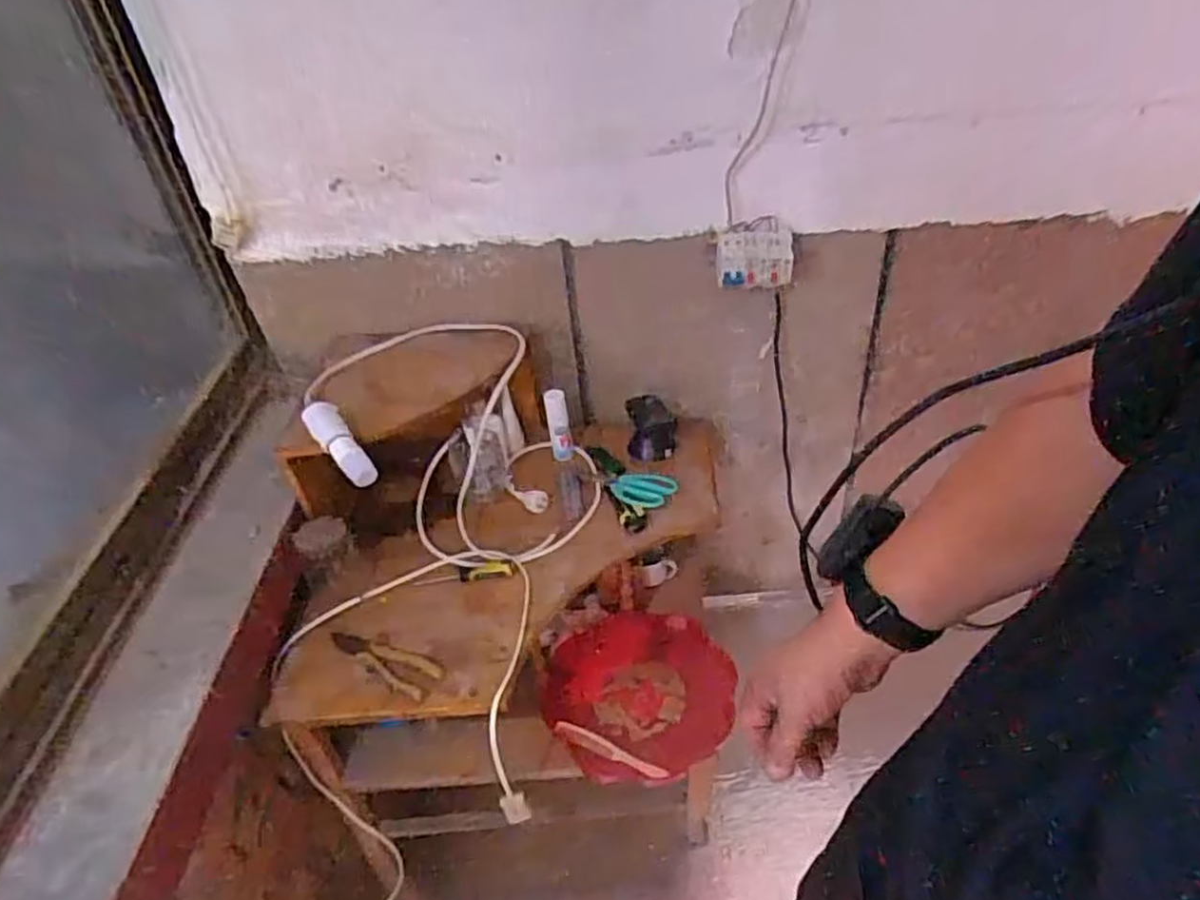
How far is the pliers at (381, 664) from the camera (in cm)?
92.9
